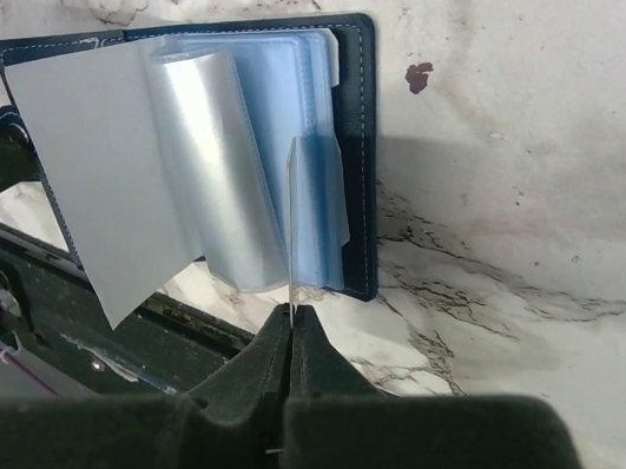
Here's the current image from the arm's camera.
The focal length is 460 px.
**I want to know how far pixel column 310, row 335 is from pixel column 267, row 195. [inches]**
~2.9 inches

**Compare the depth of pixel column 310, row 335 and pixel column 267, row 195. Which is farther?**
Pixel column 267, row 195

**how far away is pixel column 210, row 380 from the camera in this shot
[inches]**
~3.4 inches

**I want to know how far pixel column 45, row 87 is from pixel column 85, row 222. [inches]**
~1.7 inches

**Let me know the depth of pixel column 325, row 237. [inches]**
~6.7 inches

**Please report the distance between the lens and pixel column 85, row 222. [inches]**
~6.1 inches

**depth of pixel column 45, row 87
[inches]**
~5.3 inches

